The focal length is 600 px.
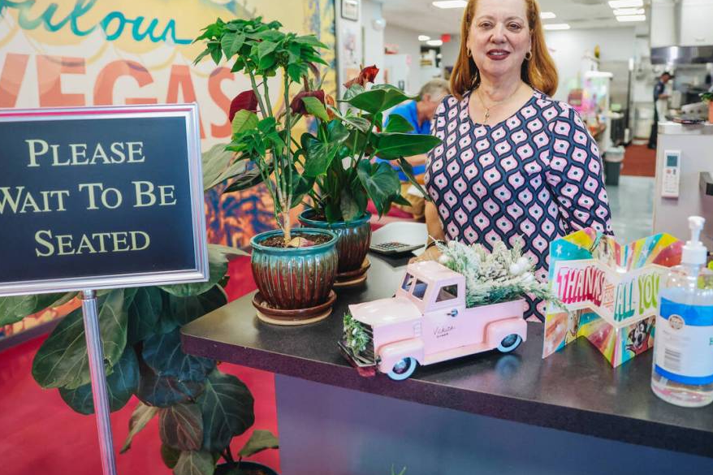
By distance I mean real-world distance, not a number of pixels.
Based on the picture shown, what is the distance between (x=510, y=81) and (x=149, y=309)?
1.15 metres

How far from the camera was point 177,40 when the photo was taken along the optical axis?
4.44 meters

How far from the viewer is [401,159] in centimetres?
149

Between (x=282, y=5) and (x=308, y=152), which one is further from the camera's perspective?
(x=282, y=5)

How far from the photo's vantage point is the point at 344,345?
1083mm

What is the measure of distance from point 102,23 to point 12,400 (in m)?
2.39

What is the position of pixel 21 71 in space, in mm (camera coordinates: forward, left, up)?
(3438, 1950, 969)

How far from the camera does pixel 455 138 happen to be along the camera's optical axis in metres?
1.80

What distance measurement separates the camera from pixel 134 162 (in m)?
1.11

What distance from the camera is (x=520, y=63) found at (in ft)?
5.52

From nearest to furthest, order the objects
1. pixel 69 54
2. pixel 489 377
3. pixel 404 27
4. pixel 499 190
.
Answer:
pixel 489 377 → pixel 499 190 → pixel 69 54 → pixel 404 27

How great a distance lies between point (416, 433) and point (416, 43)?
17.8 meters

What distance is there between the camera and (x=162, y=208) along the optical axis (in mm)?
1136

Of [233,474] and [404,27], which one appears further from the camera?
[404,27]

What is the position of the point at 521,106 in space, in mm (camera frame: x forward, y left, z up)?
(1703, -466, 369)

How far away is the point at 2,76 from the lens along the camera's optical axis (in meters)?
3.34

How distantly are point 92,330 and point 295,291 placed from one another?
15.7 inches

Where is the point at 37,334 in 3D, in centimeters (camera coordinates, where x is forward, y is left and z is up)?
(388, 208, -64)

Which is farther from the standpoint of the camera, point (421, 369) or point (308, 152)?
point (308, 152)

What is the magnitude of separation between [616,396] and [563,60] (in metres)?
19.5

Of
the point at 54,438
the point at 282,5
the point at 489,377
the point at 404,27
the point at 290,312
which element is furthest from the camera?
the point at 404,27

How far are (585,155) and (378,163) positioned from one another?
594mm

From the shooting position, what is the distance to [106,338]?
1345mm
